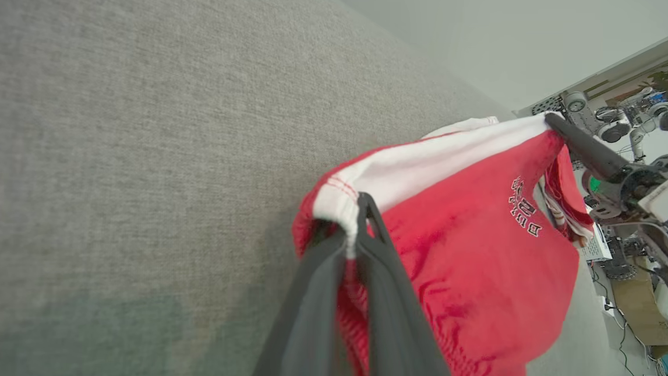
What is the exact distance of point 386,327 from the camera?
2.42 inches

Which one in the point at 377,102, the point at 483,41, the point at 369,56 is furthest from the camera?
the point at 483,41

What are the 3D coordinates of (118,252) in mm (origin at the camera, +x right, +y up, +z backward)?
(-69, -21, -90)

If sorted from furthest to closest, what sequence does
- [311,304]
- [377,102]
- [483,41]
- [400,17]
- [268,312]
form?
[483,41], [400,17], [377,102], [268,312], [311,304]

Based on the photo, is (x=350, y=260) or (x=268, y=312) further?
(x=268, y=312)

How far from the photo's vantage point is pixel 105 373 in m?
0.079

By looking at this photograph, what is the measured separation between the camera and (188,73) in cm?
12.7

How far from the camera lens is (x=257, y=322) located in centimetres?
10.8

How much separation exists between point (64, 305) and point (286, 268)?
0.234 feet

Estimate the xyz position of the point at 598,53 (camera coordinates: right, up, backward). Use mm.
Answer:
(777, 394, -778)

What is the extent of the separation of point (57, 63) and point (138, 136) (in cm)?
3.7

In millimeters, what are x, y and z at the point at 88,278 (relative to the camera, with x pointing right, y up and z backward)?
(-74, -27, -84)

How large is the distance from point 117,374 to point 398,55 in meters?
0.301

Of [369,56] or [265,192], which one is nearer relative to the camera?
[265,192]

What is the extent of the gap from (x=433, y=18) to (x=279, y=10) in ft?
1.855

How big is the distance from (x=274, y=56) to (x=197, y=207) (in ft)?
0.335

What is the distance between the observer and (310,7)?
0.209 metres

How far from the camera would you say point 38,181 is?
3.30 inches

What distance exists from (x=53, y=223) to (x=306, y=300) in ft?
0.266

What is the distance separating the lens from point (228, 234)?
0.113 m

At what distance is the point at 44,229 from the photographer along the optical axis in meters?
0.081

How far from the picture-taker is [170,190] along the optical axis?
106 millimetres

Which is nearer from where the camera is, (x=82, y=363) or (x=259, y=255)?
(x=82, y=363)
